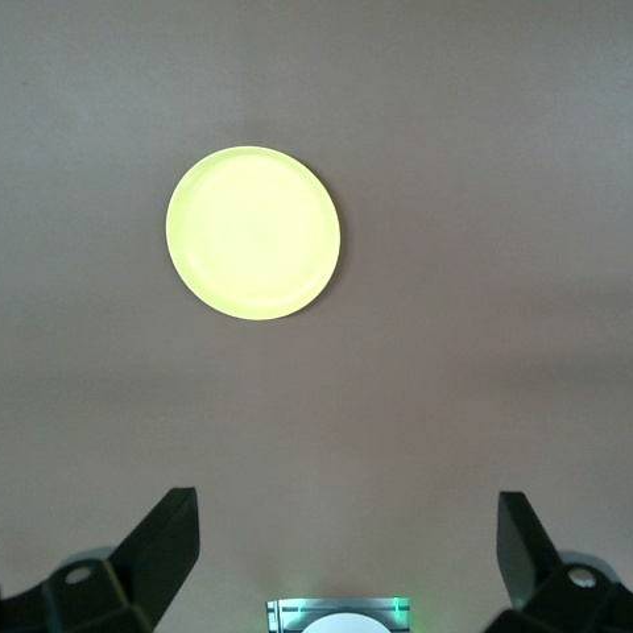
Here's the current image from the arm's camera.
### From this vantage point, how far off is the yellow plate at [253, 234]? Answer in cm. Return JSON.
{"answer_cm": 55.9}

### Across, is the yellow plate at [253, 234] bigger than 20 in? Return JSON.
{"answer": false}

